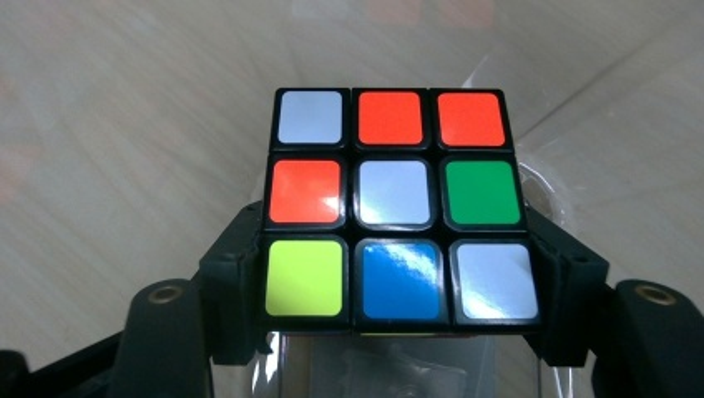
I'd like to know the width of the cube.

5.7 cm

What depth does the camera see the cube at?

8.0 cm

